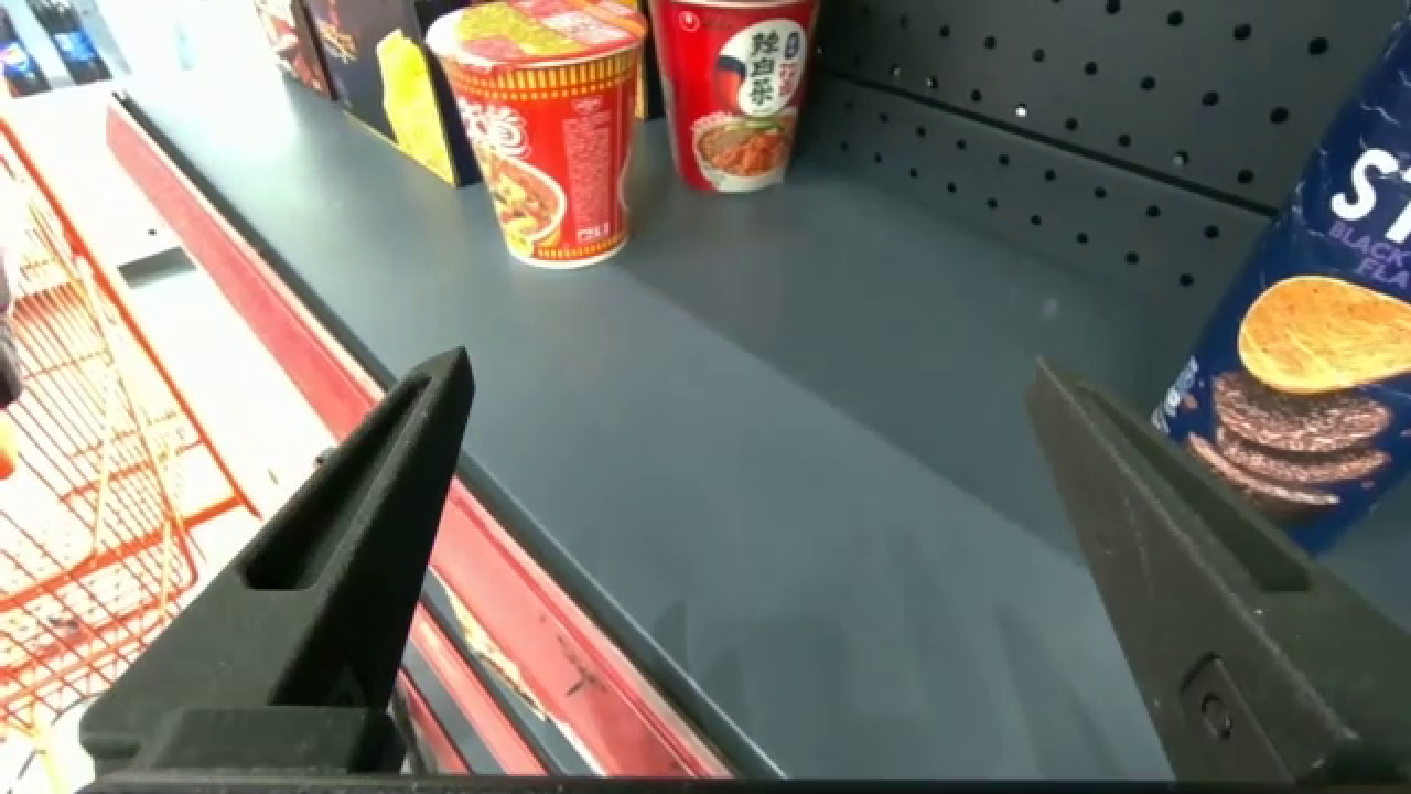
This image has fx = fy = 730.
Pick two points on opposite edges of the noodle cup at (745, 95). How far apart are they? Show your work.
True size ≈ 7.4 cm
Endpoints: (664, 95), (801, 95)
Size in pixels = 801 - 664 = 137 px
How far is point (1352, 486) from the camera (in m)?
0.205
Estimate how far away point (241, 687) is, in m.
0.066
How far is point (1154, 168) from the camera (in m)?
0.316
